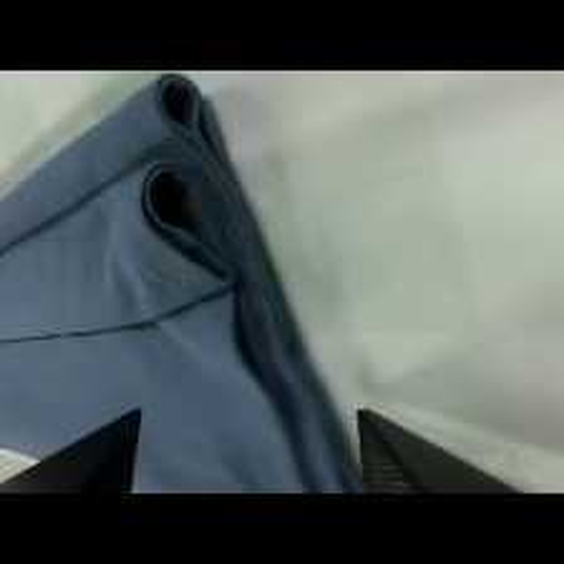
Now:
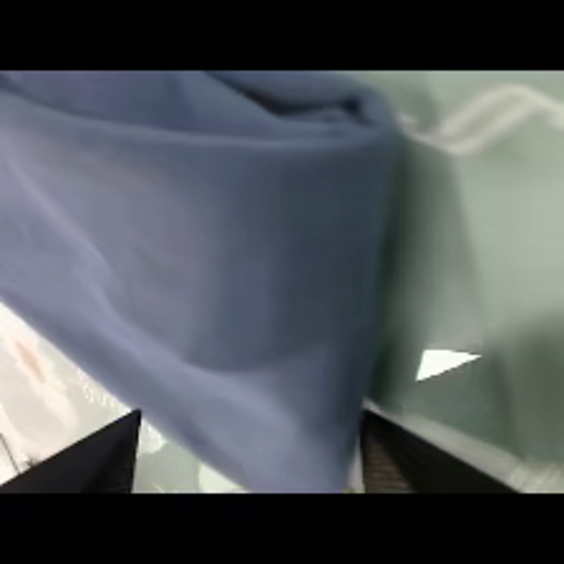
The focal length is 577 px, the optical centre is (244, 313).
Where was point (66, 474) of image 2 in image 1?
on the gripper
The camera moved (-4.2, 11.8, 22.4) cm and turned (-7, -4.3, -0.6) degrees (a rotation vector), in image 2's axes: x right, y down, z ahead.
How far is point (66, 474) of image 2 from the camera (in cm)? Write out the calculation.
In image 1: it moves with the camera, so can't triangulate
Depth by eye ≈ 14.0 cm
